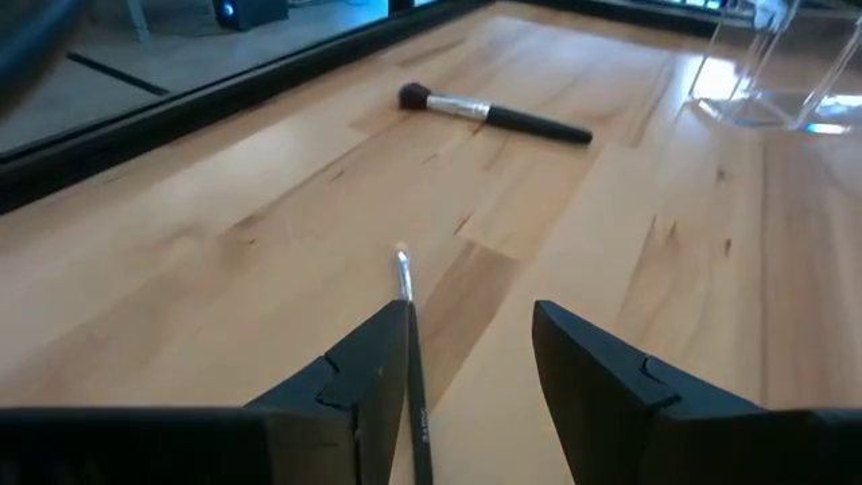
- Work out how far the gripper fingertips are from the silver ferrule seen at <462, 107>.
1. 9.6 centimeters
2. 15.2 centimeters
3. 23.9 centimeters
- 3. 23.9 centimeters
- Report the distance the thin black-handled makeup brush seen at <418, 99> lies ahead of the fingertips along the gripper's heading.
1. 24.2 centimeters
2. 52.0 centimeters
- 1. 24.2 centimeters
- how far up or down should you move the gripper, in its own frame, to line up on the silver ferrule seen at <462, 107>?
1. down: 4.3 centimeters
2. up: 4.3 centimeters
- 2. up: 4.3 centimeters
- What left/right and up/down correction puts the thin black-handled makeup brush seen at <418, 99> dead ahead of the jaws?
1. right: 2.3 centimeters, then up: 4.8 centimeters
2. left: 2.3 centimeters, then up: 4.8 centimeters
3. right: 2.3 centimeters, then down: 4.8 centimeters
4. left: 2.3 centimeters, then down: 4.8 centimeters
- 2. left: 2.3 centimeters, then up: 4.8 centimeters
